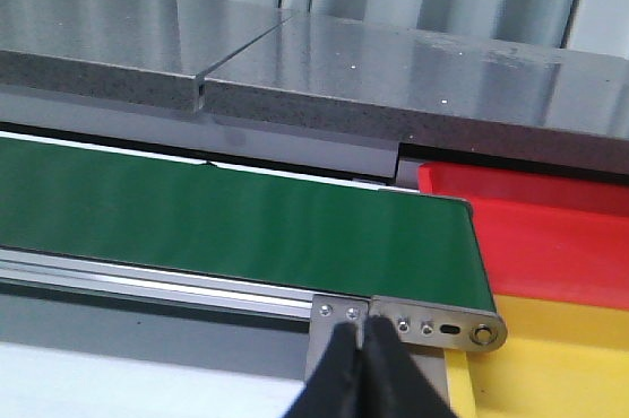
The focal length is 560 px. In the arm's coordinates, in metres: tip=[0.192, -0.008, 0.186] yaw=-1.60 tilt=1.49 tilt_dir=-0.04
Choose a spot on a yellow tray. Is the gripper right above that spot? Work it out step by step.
Yellow tray: at (600, 400)
Spot straight below the gripper: below the picture
Offset right in the picture ≈ 0.171 m
Offset up in the picture ≈ 0.187 m
Picture right, in the arm's axes = (cos(yaw), sin(yaw)) = (cos(-1.60), sin(-1.60)) = (-0.029, -1.000)
Picture up, in the arm's axes = (-sin(yaw), cos(yaw)) = (1.000, -0.029)
Move = offset right × picture right + offset up × picture up = 0.171 × (-0.029, -1.000) + 0.187 × (1.000, -0.029) = (0.182, -0.176) m
Target = tip + move = (0.192, -0.008) + (0.182, -0.176) = (0.374, -0.184) m
Length of the move = √(0.182² + (-0.176)²) = 0.253 m
Lined up (within 0.02 m)? 0.253 ≥ 0.02, so no
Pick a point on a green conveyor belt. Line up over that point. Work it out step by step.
Green conveyor belt: at (71, 201)
Spot straight below the gripper: below the picture
Offset right in the picture ≈ -0.188 m
Offset up in the picture ≈ 0.253 m
Picture right, in the arm's axes = (cos(yaw), sin(yaw)) = (cos(-1.60), sin(-1.60)) = (-0.029, -1.000)
Picture up, in the arm's axes = (-sin(yaw), cos(yaw)) = (1.000, -0.029)
Move = offset right × picture right + offset up × picture up = -0.188 × (-0.029, -1.000) + 0.253 × (1.000, -0.029) = (0.258, 0.181) m
Target = tip + move = (0.192, -0.008) + (0.258, 0.181) = (0.450, 0.173) m
Length of the move = √(0.258² + 0.181²) = 0.315 m
Lined up already (within 0.02 m)? 0.315 ≥ 0.02, so no
